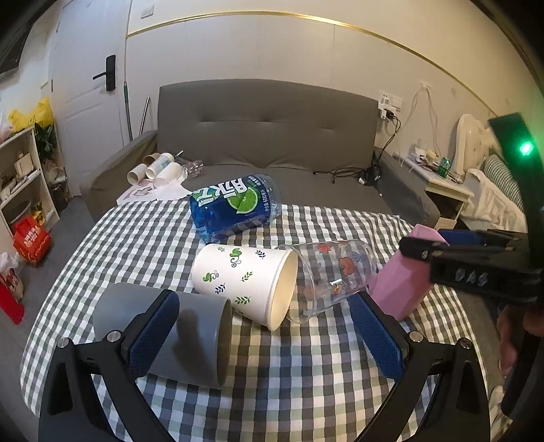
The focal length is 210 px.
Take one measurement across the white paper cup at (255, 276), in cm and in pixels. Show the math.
Real size ≈ 9.7 cm
Edges: (202, 248), (292, 295)
Size in pixels = √((292 − 202)² + (295 − 248)²) = 102 px
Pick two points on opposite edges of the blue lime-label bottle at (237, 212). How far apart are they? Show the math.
Real size ≈ 6.7 cm
Edges: (226, 181), (244, 230)
Size in pixels = √((244 − 226)² + (230 − 181)²) = 52 px
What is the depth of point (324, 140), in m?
0.938
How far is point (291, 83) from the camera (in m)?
0.823
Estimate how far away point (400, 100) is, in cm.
85.0
